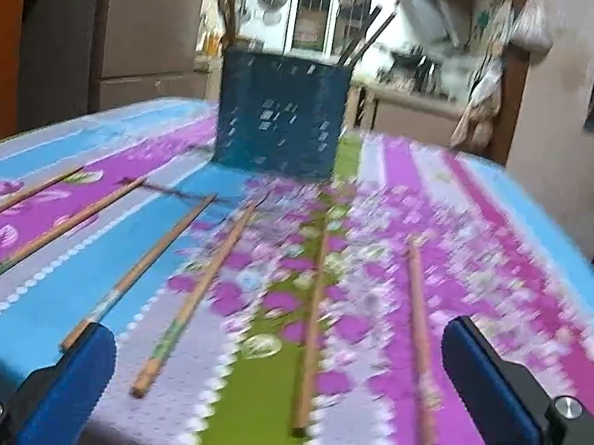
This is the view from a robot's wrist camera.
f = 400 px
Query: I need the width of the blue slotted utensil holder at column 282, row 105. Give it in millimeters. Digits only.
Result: 142
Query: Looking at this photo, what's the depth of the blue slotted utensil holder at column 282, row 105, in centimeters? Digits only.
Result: 42.3
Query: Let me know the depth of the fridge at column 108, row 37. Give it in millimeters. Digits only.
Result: 915
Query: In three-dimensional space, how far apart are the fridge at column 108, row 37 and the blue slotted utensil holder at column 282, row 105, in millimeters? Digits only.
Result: 760
